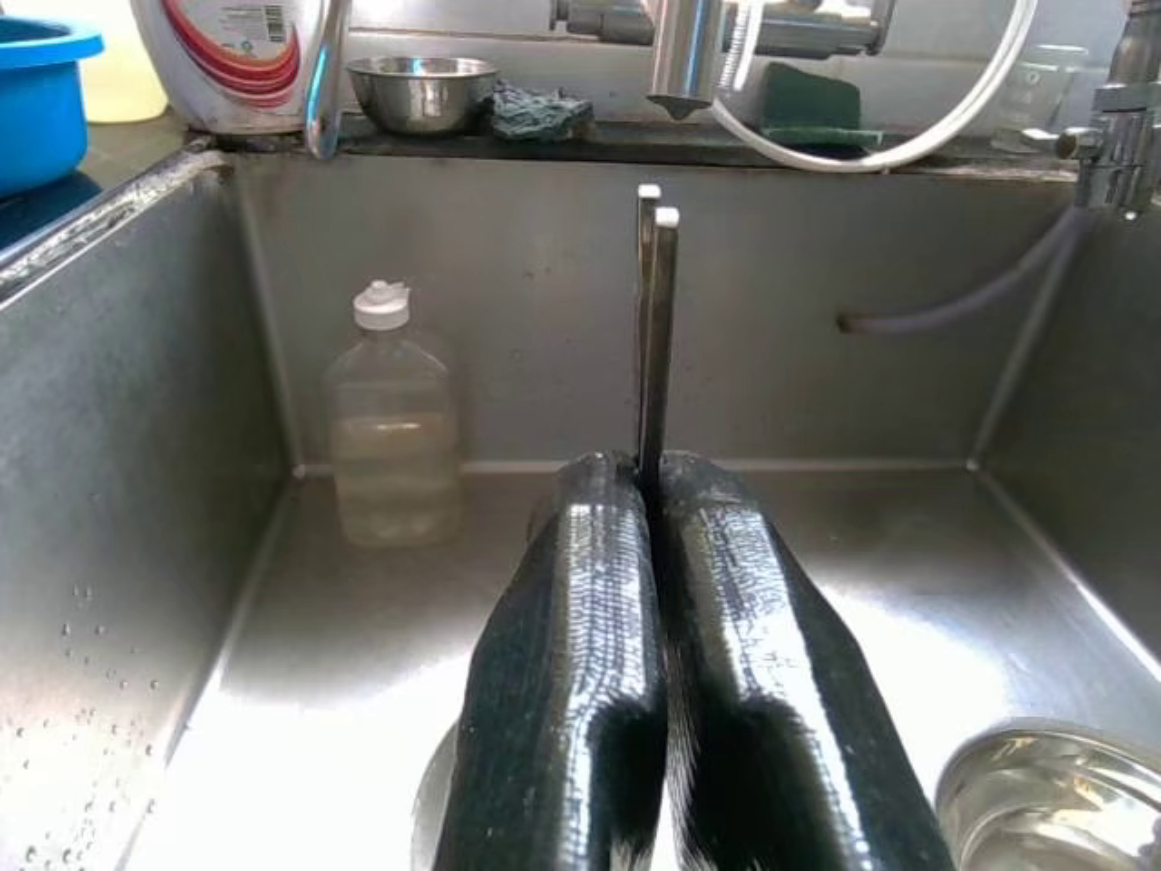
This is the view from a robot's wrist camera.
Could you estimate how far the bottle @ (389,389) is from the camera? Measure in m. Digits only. 0.413
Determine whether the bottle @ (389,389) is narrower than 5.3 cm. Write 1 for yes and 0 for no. 0
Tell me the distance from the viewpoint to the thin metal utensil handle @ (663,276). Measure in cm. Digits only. 7.6
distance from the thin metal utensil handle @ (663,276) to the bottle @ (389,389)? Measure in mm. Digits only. 359
